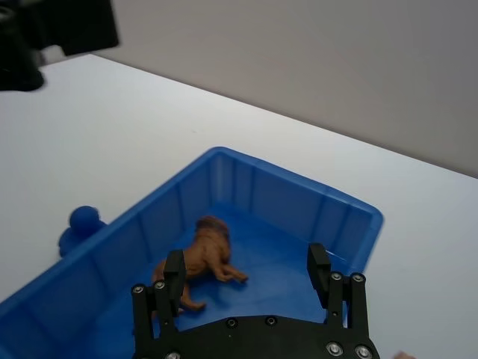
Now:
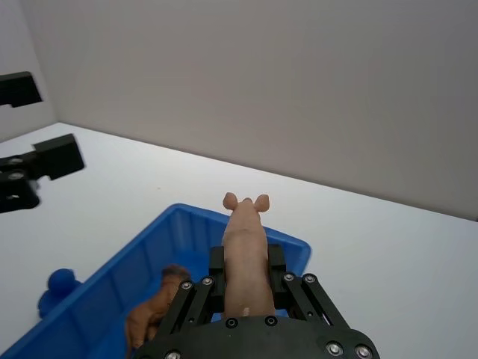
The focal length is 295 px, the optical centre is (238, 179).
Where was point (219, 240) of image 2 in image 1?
[265, 195]
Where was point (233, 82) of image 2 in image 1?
[293, 13]
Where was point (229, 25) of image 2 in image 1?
out of view
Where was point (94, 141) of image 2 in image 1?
[128, 77]
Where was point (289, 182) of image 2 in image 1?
[343, 141]
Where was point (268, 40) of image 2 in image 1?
out of view
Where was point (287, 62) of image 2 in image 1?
out of view
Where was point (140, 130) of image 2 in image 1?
[177, 68]
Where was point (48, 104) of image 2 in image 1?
hidden
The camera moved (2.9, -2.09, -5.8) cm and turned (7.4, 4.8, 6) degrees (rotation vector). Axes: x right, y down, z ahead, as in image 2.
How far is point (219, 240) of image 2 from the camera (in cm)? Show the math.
Same point in image 1: (265, 195)
Lens distortion: small
With the camera's turn undone = (265, 195) rotated by (-7.4, -4.8, -6) degrees = (244, 232)
Disparity in x = 244 − 219 = 25 px
Pixels from centre = 244 − 238 = 6 px
Depth = (focal length × move right − pixels from centre × move ahead) ÷ disparity = (295 × 2.9 − 6 × (-5.8)) ÷ 25 = (855.5 − (-34.8)) ÷ 25 = 890.3 ÷ 25 = 35.6 cm
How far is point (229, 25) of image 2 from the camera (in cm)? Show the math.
Same point in image 1: out of view, so can't triangulate
Depth ≈ 48.3 cm
